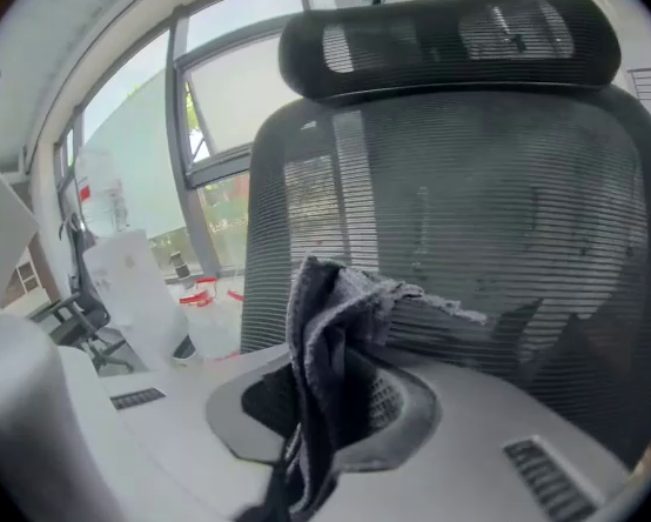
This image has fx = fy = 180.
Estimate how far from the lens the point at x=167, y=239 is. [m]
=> 1.118 m.
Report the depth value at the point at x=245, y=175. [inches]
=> 37.7 in.
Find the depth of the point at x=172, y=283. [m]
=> 1.190 m.
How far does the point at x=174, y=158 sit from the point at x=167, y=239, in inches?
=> 24.9 in.
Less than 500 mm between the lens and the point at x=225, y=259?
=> No.
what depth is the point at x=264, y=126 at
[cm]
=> 21.6 cm.
